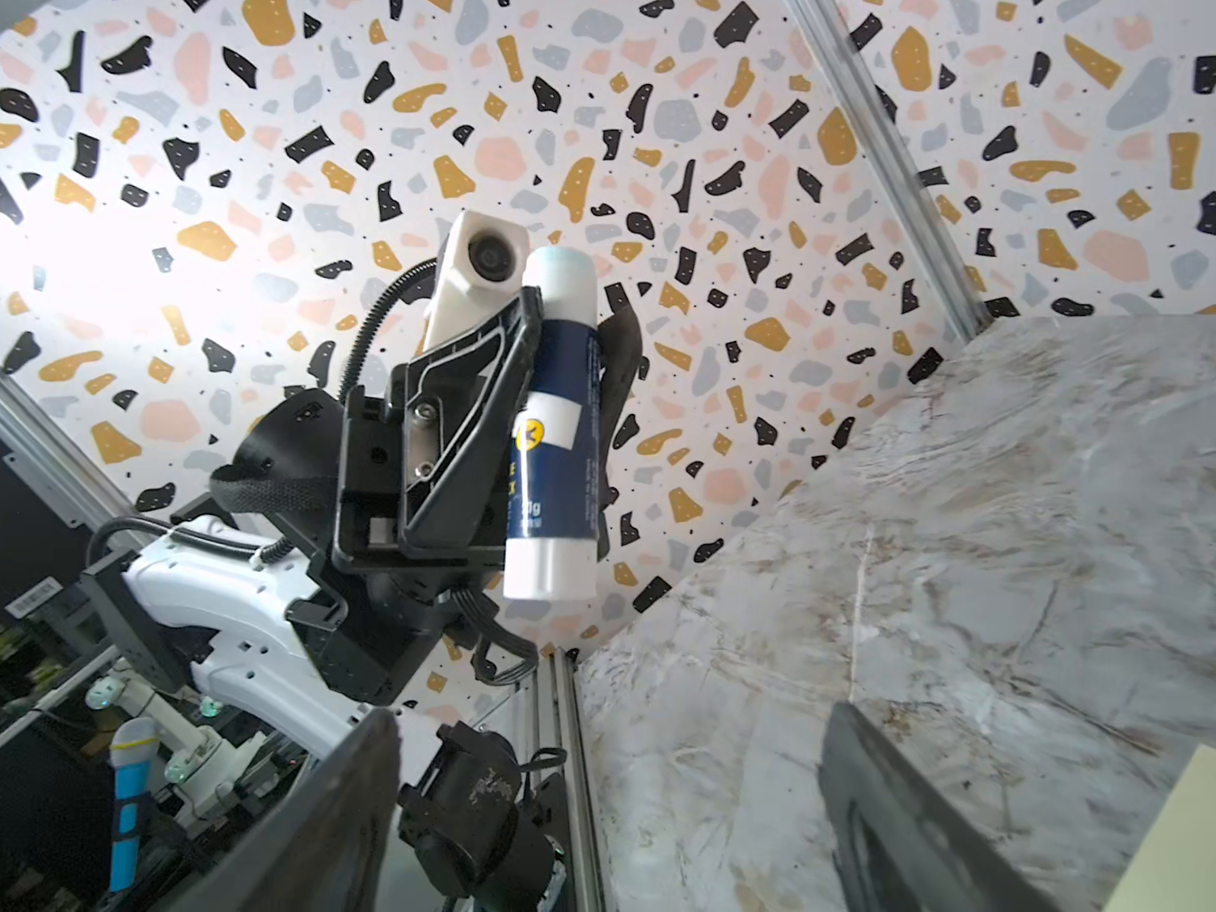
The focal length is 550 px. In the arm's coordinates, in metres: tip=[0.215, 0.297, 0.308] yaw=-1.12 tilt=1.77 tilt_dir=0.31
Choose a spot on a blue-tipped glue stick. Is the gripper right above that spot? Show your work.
Blue-tipped glue stick: pixel (555, 452)
Where the gripper would land: below the picture
Gap right in the picture ≈ 0.005 m
Gap up in the picture ≈ 0.060 m
Picture right, in the arm's axes = (cos(yaw), sin(yaw)) = (cos(-1.12), sin(-1.12)) = (0.436, -0.900)
Picture up, in the arm's axes = (-sin(yaw), cos(yaw)) = (0.900, 0.436)
Move = gap right * picture right + gap up * picture up = 0.005 * (0.436, -0.900) + 0.060 * (0.900, 0.436) = (0.056, 0.022) m
Goal = tip + move = (0.215, 0.297) + (0.056, 0.022) = (0.271, 0.319) m
Distance to move = sqrt(0.056^2 + 0.022^2) = 0.060 m
Lined up (within 0.02 m)? 0.060 >= 0.02, so no
